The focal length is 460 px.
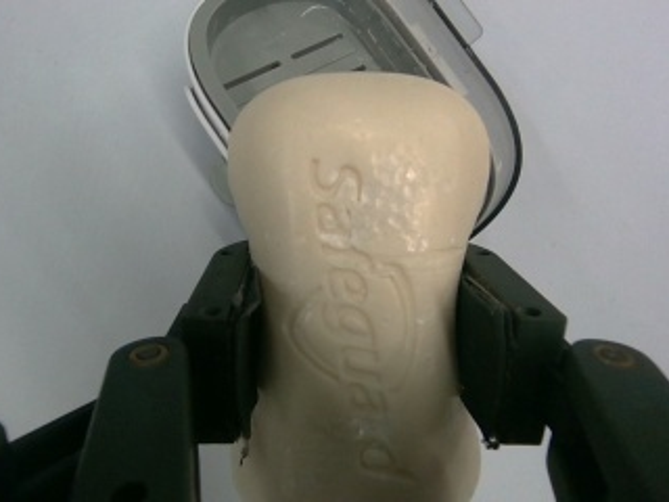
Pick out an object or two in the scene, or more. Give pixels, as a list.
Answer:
- dish (289, 53)

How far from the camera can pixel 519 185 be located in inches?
8.49

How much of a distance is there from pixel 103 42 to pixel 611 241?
253 millimetres

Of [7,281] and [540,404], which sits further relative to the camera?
[7,281]

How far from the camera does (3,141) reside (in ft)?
0.637

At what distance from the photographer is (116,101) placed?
201 millimetres

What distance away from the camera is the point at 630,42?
230 mm

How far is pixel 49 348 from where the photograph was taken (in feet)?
0.615

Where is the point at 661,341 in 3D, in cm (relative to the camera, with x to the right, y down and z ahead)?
(14.8, 4.1, 21.2)

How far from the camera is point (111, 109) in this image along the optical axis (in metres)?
0.200

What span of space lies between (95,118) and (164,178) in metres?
0.043

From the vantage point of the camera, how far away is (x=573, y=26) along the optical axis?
228 millimetres

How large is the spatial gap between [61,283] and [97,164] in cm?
5.5

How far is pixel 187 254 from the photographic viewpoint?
7.72 inches

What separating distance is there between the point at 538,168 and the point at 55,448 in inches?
8.56

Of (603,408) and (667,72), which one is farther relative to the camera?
(667,72)

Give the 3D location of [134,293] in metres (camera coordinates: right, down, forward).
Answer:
(-0.086, 0.019, 0.193)

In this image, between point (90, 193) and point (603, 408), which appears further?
point (90, 193)
